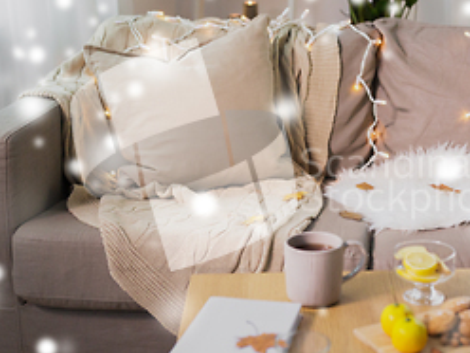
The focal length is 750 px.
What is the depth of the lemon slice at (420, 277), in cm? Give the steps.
Opposite edges: (395, 271), (440, 276)
True size ~ 6.6 cm
Size in pixels = sqrt((440 - 395)**2 + (276 - 271)**2) = 45 px
Distance from the camera = focal length * true size / size in pixels = 750 * 6.6 / 45 = 110.0 cm
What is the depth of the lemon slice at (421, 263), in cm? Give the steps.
Opposite edges: (402, 261), (438, 261)
True size ~ 5.4 cm
Size in pixels = 438 - 402 = 36 px
Distance from the camera = focal length * true size / size in pixels = 750 * 5.4 / 36 = 112.5 cm
